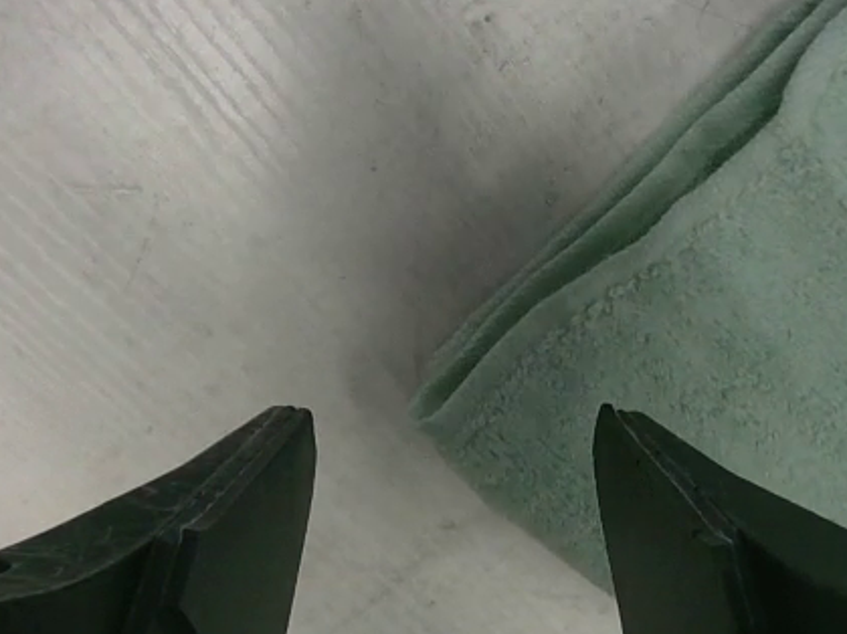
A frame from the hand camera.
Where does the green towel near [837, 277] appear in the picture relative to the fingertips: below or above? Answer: above
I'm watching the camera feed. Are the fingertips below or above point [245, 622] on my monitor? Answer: above
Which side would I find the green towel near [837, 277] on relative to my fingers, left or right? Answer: right
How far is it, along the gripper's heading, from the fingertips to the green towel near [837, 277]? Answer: about 2.8 cm
